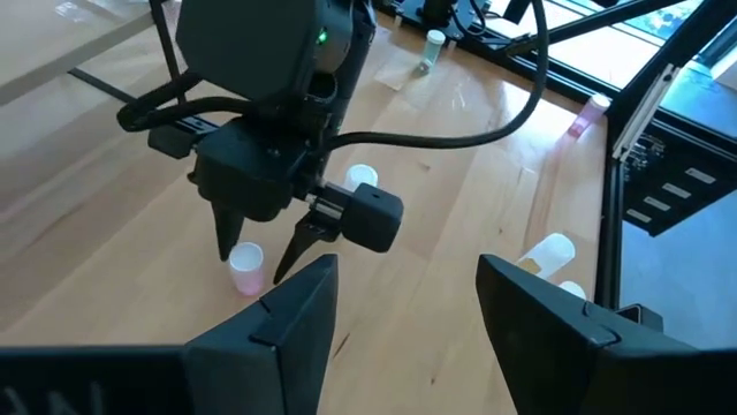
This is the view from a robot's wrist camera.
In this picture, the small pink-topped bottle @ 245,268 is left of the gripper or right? left
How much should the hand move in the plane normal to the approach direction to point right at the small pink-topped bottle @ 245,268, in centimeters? left by 11.3 centimeters / down by 9.0 centimeters
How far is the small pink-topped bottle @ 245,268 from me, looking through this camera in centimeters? approximately 30.1 centimeters
